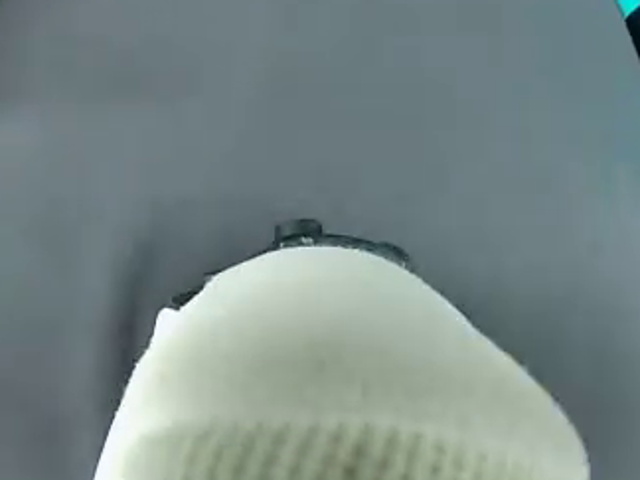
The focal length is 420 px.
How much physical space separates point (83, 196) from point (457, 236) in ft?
0.457

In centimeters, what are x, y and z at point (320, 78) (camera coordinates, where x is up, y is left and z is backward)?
(6.6, -0.1, -16.0)

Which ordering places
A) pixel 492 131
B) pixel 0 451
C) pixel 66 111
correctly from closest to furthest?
pixel 0 451 → pixel 66 111 → pixel 492 131

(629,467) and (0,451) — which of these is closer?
(0,451)

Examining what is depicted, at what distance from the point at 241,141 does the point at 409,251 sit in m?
0.073

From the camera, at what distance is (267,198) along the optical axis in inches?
5.69

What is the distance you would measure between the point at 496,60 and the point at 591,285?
0.384ft

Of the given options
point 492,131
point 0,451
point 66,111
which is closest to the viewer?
point 0,451

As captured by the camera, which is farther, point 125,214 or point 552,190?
point 552,190

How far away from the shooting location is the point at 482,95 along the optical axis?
17.4cm

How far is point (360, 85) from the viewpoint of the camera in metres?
0.162

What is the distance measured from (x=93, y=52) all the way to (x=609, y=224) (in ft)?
0.823

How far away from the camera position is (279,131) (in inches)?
5.95

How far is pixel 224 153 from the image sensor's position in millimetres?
146

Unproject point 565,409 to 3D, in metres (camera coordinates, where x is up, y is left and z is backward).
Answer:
(-0.068, -0.111, -0.149)

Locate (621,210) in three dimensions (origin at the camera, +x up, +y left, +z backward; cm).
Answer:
(2.6, -16.0, -18.0)

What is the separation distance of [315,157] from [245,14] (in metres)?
0.077

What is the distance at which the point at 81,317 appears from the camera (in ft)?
0.406

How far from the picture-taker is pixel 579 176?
0.177 metres

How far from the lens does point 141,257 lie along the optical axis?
13.2cm

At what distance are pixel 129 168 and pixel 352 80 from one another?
0.305ft

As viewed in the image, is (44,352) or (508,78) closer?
(44,352)

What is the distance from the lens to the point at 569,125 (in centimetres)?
18.4
